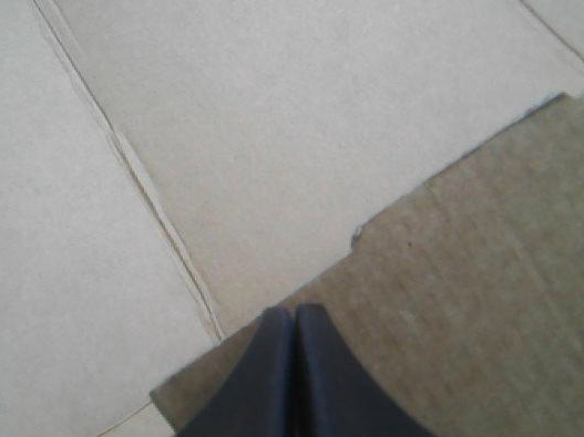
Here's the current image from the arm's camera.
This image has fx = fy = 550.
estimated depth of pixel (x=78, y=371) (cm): 21.6
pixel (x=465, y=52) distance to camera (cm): 22.4
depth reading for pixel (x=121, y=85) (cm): 24.0
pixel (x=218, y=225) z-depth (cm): 22.1
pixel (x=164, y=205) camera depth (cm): 22.6
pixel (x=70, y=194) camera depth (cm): 23.2
